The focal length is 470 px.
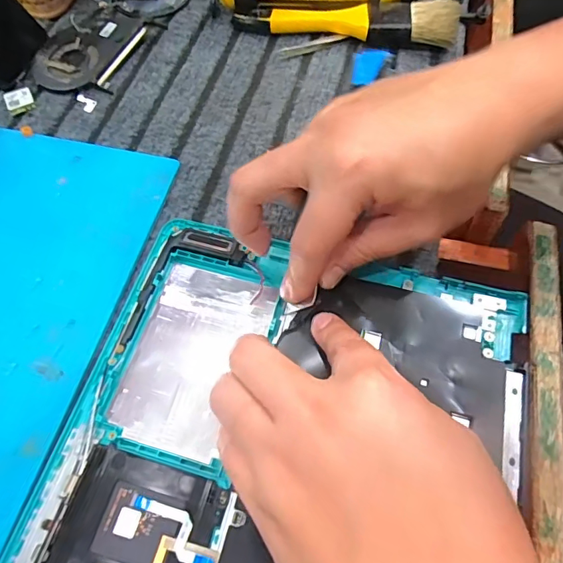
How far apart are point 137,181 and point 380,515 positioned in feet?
0.88

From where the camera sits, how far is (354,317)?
0.28m

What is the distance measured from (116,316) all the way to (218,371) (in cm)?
7.6

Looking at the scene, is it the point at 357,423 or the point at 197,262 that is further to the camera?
the point at 197,262

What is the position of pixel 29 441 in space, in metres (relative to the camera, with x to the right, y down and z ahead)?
(-0.135, 0.086, 0.255)

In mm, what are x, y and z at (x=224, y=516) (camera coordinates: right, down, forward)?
(-28, 115, 237)

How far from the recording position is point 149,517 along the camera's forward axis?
0.24 m

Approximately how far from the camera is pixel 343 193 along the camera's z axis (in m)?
0.22

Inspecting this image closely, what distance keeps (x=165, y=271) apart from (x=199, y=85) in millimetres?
181

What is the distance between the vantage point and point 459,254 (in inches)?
13.21

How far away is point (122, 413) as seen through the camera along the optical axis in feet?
0.86

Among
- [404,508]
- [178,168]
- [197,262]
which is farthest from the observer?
[178,168]

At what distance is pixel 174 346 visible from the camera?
0.27 meters

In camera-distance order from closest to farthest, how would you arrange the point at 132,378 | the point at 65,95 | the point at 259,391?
the point at 259,391, the point at 132,378, the point at 65,95

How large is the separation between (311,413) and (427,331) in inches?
4.87

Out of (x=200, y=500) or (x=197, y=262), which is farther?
(x=197, y=262)

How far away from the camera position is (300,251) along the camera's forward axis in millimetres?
244

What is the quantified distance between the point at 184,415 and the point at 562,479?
19.9 centimetres

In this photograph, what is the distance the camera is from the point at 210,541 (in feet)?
0.76

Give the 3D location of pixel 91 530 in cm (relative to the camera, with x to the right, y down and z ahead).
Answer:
(-9.2, 12.0, 23.3)

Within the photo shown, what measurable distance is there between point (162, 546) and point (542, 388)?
0.22 m

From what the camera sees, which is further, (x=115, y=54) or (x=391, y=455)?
(x=115, y=54)

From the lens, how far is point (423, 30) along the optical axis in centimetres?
37.7
